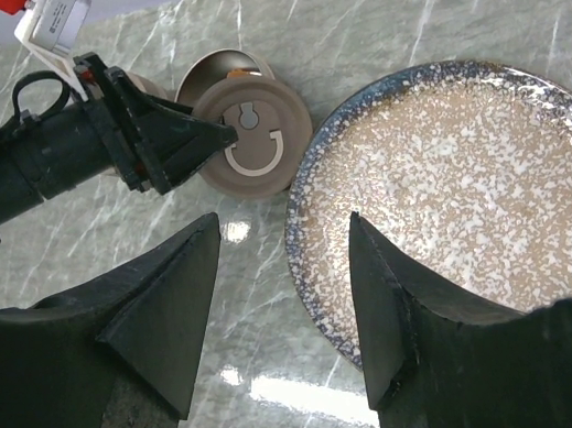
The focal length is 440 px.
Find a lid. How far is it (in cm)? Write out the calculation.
Pixel: (270, 118)
Endpoints: (246, 76), (262, 197)
Span in the image = sqrt((262 - 246)**2 + (197 - 76)**2) = 122 px
Physical span ~ 11.3 cm
Depth = focal length * physical span / span in the image = 440 * 11.3 / 122 = 40.8 cm
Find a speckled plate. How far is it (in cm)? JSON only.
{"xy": [483, 168], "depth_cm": 35.1}
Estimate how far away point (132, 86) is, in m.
0.300
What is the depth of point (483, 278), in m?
0.336
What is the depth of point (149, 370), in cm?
8.3
